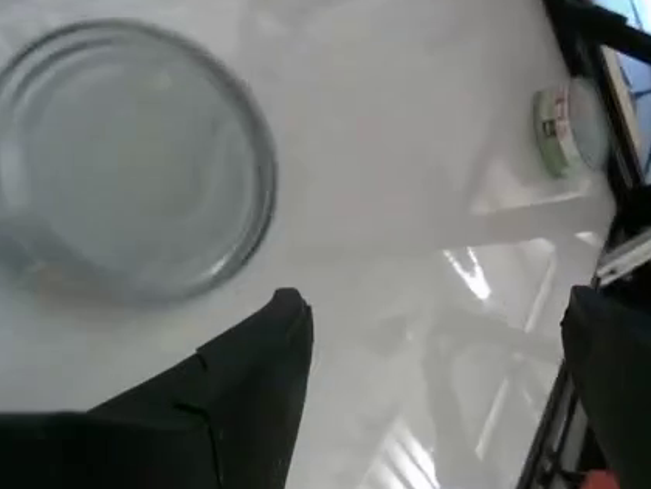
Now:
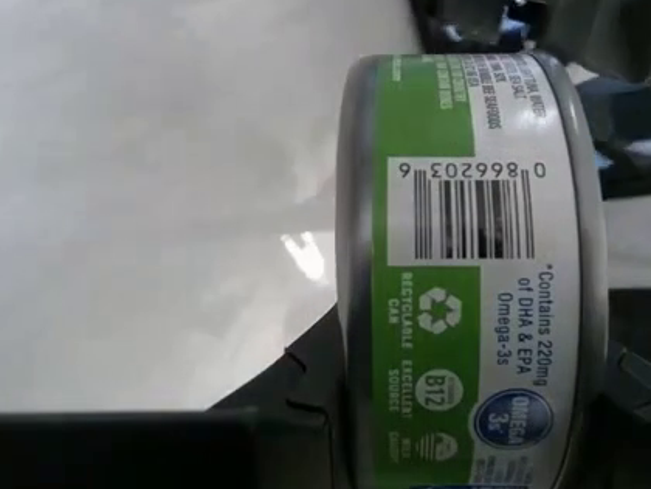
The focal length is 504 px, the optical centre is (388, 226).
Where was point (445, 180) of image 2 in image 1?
moved
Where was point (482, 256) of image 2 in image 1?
moved
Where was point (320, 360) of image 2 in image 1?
on the gripper
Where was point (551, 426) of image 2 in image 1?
on the gripper
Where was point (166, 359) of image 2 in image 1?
hidden
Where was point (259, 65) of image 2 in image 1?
[309, 53]
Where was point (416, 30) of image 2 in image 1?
[547, 13]
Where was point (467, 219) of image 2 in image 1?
moved
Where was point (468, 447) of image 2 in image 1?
moved
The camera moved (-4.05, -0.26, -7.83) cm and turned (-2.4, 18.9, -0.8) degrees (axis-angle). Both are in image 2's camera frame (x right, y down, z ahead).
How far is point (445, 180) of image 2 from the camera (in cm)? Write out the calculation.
In image 1: it moved, so can't triangulate
Depth ≈ 7.2 cm
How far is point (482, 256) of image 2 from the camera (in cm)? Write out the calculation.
In image 1: it moved, so can't triangulate
Depth ≈ 6.9 cm
